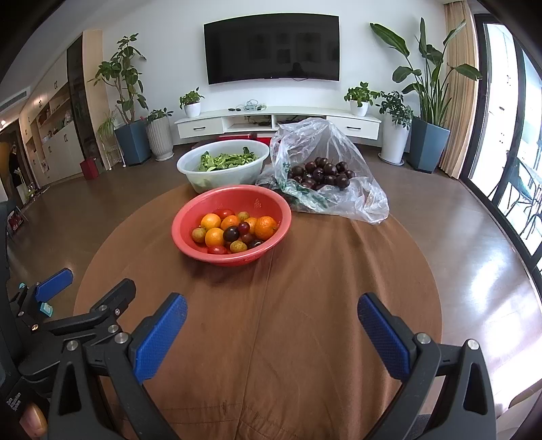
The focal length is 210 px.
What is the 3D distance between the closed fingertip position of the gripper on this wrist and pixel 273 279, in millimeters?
181

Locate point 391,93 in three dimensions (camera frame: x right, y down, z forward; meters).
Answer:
(1.192, -1.412, 1.451)

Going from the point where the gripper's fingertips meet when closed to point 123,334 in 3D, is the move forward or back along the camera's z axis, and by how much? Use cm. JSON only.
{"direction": "back", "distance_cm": 6.5}

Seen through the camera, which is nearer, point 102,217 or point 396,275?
point 396,275

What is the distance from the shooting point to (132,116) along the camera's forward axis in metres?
1.779

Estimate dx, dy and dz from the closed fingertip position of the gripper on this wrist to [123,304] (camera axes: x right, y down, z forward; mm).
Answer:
(-103, 12, -19)

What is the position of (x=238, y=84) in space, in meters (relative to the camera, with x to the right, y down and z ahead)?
(-0.351, -1.588, 1.753)

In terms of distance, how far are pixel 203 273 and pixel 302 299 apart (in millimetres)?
159

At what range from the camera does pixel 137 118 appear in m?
1.857

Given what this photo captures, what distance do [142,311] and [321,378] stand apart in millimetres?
269

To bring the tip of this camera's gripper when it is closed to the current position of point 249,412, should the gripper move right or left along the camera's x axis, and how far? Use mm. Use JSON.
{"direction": "left", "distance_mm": 26}

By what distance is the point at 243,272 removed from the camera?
12.46 inches

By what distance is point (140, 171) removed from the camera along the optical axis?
1.939 meters

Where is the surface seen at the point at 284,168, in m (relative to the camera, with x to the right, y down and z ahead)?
(0.026, -0.136, 0.409)

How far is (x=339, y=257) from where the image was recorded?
33.2 cm

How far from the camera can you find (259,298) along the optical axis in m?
0.282

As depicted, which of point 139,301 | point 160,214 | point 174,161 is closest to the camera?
point 139,301

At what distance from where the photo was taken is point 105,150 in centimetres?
198.2

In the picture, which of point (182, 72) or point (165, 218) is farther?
point (182, 72)

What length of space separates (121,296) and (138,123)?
255.8cm

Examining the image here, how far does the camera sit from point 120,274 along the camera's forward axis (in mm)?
311

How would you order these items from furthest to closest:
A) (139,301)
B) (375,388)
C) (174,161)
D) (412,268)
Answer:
(174,161) → (412,268) → (139,301) → (375,388)

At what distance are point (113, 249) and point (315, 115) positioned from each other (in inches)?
73.42

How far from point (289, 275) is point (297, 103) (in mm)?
2141

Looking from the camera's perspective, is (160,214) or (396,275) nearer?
(396,275)

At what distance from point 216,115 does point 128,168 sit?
1355 mm

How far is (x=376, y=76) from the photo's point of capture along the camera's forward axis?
1.437m
